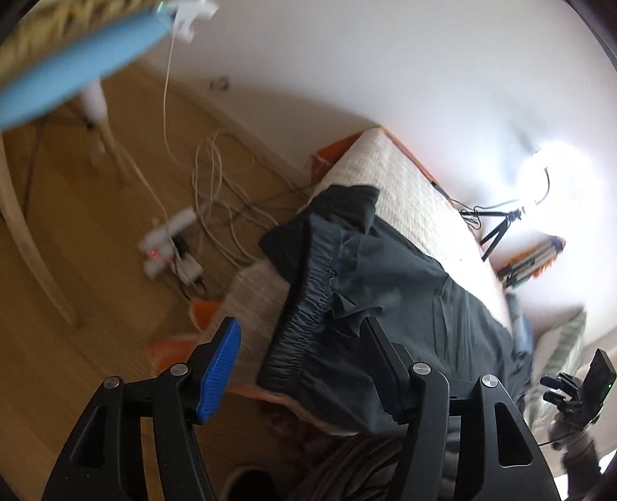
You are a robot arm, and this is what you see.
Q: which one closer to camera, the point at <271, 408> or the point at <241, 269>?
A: the point at <271, 408>
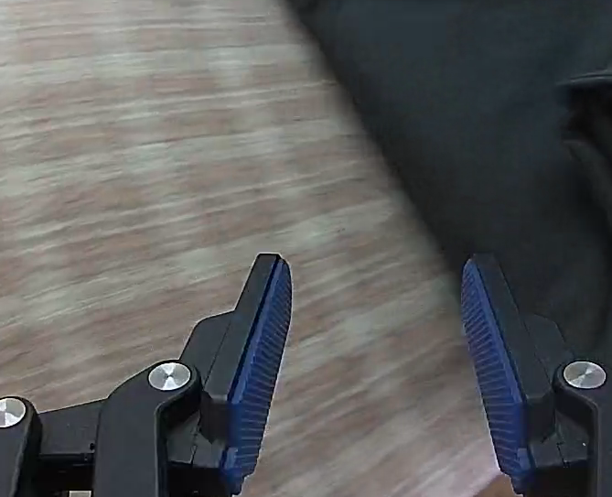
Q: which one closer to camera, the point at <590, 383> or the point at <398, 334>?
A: the point at <590, 383>
